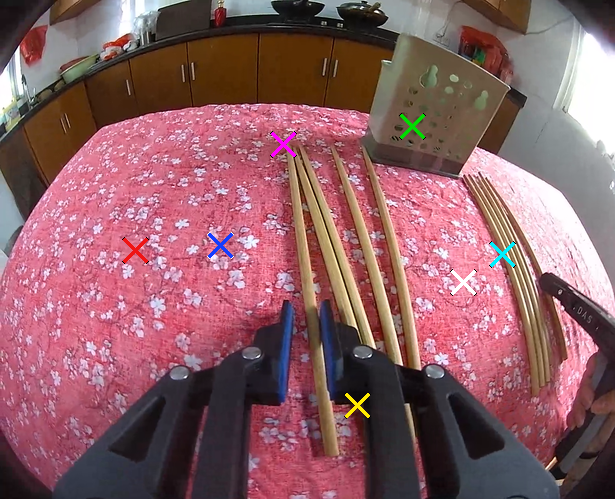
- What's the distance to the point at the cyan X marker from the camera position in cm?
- approximately 17.6 centimeters
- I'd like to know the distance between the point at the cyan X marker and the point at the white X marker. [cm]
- approximately 8.1 centimeters
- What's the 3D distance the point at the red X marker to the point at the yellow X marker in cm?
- approximately 17.5 centimeters
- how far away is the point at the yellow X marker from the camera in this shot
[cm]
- approximately 10.1 centimeters
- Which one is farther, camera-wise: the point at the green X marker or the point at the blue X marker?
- the point at the green X marker
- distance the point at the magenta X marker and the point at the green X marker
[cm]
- approximately 13.5 centimeters
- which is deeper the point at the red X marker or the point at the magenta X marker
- the point at the magenta X marker
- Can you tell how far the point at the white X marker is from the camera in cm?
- approximately 15.2 centimeters
